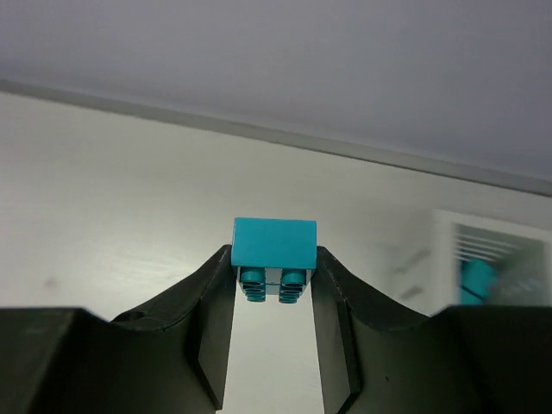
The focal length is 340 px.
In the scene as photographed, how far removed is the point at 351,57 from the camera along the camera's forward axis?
0.383 meters

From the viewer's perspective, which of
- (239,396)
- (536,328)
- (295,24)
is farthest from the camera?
(295,24)

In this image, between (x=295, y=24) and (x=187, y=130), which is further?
(x=187, y=130)

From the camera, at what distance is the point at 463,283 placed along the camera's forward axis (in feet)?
0.983

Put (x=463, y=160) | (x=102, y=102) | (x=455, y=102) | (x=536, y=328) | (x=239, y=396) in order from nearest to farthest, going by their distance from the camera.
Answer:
(x=536, y=328) → (x=239, y=396) → (x=455, y=102) → (x=463, y=160) → (x=102, y=102)

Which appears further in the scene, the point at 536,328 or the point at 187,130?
the point at 187,130

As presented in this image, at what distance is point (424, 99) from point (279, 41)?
18.7 cm

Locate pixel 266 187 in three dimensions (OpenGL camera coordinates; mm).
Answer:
(-8, 24, -449)

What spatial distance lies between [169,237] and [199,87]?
22.2 cm

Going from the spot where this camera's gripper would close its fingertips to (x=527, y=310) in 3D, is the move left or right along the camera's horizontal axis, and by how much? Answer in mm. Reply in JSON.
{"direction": "right", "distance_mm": 25}

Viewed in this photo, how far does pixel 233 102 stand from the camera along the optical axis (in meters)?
0.496

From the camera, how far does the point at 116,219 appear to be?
43.1 cm

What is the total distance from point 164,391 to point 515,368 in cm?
5.5

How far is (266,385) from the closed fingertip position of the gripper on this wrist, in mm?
254

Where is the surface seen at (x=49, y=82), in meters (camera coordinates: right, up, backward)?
(-0.366, 0.202, -0.550)

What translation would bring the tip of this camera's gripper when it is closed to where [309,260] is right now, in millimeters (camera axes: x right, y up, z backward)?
(13, 1, 25)

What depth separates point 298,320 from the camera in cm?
37.3

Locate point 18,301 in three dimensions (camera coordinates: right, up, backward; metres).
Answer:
(-0.292, -0.110, -0.385)

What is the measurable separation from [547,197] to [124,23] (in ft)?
1.941

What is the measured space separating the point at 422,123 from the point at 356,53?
0.435 ft

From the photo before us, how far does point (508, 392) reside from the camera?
0.028 m

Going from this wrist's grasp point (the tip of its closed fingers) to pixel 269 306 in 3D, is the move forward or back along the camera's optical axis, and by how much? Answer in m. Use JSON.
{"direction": "forward", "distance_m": 0.231}

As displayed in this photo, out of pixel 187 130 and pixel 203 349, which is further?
pixel 187 130

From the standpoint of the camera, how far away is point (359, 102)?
43.7cm

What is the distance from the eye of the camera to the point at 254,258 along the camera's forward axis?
123mm

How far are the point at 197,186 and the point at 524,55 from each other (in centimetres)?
38.8

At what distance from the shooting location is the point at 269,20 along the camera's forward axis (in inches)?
14.61
